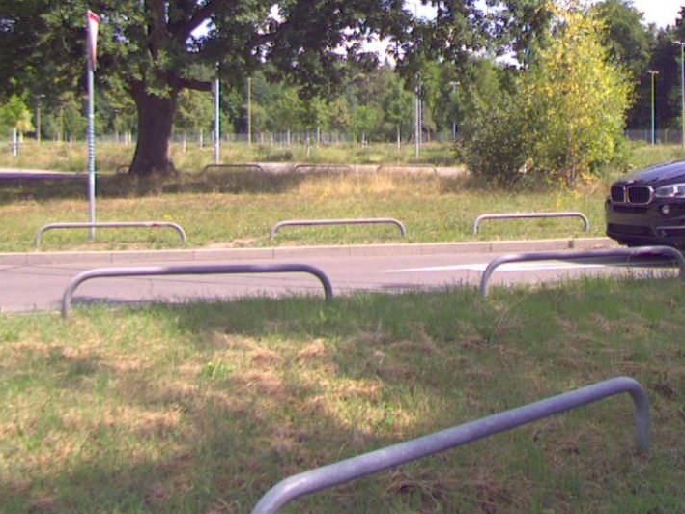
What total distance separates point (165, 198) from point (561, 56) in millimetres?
8916

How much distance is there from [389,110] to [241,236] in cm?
6089

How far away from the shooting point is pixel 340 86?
21.6 metres

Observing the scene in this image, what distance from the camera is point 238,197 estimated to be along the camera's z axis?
19.3 metres

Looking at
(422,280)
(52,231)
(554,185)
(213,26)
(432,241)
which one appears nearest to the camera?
(422,280)

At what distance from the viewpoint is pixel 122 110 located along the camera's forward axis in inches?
1676

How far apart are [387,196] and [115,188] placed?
6415 mm

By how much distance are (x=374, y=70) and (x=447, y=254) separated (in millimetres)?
10701

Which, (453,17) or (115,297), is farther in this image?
(453,17)

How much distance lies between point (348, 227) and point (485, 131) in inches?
428

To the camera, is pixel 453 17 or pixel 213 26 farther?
pixel 213 26

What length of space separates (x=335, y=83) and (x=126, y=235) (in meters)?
8.75

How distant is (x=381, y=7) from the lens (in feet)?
70.8

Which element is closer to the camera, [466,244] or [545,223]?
[466,244]

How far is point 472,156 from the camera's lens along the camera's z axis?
81.1ft

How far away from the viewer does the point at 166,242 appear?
12.7 m

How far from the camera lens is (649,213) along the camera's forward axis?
1076 cm

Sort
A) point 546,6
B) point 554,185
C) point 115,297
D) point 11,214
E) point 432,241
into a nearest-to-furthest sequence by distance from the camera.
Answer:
point 115,297 → point 432,241 → point 11,214 → point 554,185 → point 546,6

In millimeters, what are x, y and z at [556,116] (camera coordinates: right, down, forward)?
(4560, -2872, 20051)

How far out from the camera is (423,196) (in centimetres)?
1983

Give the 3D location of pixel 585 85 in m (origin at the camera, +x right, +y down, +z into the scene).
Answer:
(5.09, -3.41, 19.54)

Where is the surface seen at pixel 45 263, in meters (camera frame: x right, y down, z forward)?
(-3.52, 0.05, 11.71)

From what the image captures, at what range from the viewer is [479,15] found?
25.0m
